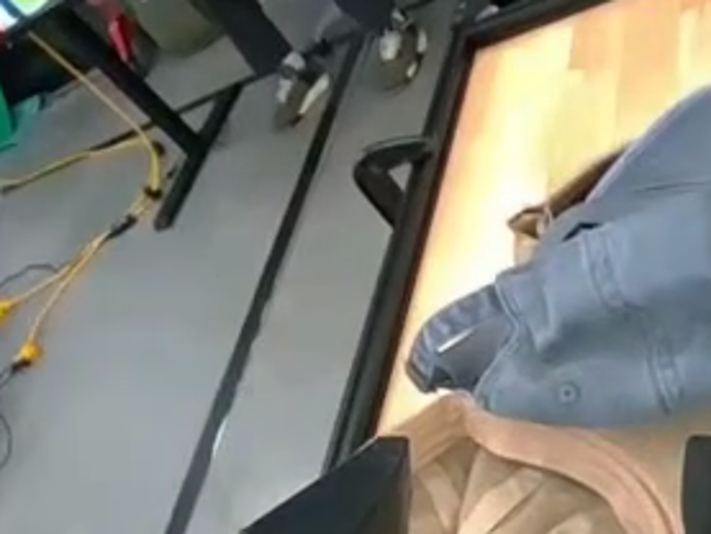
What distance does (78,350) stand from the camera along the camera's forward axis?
9.555 feet

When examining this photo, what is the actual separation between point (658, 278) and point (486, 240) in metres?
0.28

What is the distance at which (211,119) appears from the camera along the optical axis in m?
3.48

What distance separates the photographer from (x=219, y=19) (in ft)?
10.75

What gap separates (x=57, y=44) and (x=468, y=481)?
2.95m

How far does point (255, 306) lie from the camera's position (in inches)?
96.66

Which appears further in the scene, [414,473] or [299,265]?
[299,265]

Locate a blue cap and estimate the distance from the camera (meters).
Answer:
[668,286], 0.328 meters

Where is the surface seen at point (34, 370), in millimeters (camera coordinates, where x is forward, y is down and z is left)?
(3001, 365, 1089)

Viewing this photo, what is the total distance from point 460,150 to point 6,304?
10.467ft

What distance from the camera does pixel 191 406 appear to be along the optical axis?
231.7 cm

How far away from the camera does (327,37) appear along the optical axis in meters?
3.34

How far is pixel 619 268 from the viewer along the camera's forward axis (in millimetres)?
339

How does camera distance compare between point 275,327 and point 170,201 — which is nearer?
point 275,327

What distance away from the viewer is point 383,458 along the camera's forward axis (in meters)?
0.10

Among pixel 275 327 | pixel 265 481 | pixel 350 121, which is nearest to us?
pixel 265 481

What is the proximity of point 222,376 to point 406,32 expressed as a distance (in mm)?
1353

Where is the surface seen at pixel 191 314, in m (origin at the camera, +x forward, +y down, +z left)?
(2.636, 0.151, 0.493)
